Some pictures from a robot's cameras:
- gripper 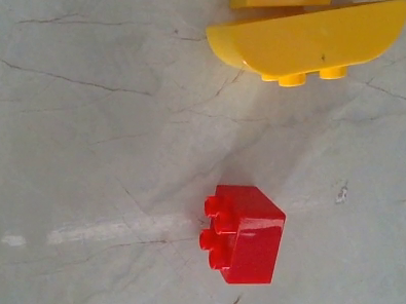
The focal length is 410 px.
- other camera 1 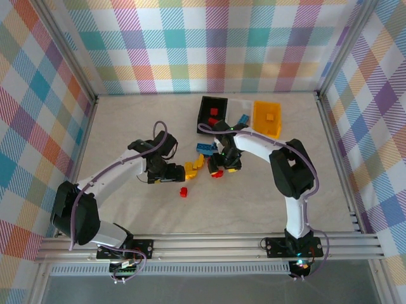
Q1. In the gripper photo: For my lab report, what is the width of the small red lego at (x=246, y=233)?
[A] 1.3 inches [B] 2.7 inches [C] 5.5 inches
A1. [A] 1.3 inches

